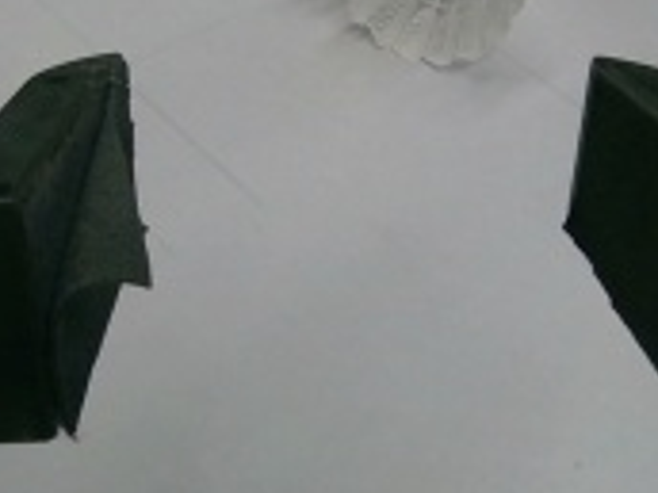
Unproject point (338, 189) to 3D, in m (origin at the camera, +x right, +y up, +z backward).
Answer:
(0.003, 0.018, -0.253)

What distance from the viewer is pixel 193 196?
24.1 centimetres

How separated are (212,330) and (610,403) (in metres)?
0.11

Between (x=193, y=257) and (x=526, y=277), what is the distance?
9.6cm

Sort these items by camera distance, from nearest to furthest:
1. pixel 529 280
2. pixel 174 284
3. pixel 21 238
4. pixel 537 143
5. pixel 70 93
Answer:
pixel 21 238 → pixel 70 93 → pixel 174 284 → pixel 529 280 → pixel 537 143

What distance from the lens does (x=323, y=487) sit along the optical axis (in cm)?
19.6

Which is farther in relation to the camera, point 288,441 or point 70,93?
point 288,441

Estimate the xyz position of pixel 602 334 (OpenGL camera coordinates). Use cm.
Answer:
(7.6, -2.4, -23.6)

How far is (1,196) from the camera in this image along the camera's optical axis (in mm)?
74

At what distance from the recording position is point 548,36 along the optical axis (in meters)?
0.32

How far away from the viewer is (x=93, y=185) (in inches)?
3.58

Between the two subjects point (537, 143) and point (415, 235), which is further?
point (537, 143)

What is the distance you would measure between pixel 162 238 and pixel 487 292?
9.3cm

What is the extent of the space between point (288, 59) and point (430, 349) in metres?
0.12

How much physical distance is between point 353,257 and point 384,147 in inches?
1.84

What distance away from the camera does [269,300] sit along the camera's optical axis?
0.23m

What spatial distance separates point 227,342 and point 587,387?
0.10 m

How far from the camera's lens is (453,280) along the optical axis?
0.24m

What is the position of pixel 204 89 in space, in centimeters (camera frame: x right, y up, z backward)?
(-4.1, 5.2, -27.0)

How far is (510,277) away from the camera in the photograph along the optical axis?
24.3 centimetres

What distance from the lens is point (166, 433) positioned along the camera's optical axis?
198 millimetres

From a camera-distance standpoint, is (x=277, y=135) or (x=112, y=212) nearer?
(x=112, y=212)

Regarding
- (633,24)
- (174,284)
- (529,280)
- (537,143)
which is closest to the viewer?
(174,284)
